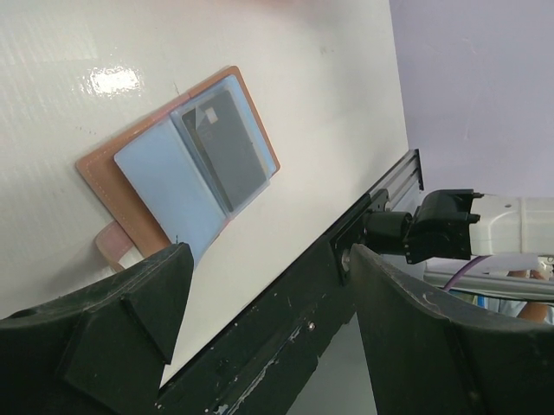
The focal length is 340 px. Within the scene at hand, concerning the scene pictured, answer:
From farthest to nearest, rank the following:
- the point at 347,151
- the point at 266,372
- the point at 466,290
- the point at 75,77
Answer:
1. the point at 466,290
2. the point at 347,151
3. the point at 266,372
4. the point at 75,77

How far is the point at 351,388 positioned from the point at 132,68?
46.4 centimetres

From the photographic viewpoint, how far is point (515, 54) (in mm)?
556

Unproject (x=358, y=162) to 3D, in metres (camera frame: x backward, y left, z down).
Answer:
(-0.494, -0.114, -0.070)

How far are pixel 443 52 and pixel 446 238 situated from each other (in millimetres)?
392

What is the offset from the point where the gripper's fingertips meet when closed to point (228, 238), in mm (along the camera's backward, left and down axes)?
(-140, 40, 7)

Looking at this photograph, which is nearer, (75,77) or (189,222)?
(75,77)

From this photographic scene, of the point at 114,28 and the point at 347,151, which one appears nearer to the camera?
the point at 114,28

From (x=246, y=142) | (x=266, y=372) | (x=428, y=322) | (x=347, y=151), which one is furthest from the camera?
(x=347, y=151)

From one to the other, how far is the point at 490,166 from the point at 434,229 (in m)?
0.35

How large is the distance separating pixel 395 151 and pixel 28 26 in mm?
565

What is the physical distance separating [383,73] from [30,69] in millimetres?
528

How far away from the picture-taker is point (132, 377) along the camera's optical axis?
91 mm

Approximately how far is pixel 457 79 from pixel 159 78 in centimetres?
57.6

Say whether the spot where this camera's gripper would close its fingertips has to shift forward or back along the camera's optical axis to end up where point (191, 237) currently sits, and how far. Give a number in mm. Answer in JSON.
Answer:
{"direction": "forward", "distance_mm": 96}

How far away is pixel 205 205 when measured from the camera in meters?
0.26

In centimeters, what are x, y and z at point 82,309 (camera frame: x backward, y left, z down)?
(-7.4, 4.4, 2.2)

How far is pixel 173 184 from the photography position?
0.23m

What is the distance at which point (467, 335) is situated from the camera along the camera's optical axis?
53 millimetres

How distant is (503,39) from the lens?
0.56 meters

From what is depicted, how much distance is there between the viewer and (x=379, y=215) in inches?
19.00

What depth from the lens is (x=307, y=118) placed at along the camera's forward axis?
1.262 feet

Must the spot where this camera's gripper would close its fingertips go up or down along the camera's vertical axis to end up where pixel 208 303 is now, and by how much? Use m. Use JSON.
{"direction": "down", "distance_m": 0.059}

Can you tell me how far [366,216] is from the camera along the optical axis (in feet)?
1.61

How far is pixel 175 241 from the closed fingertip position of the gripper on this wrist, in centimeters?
10.5

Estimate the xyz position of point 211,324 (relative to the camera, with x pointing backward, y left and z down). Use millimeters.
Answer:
(-275, 56, 93)
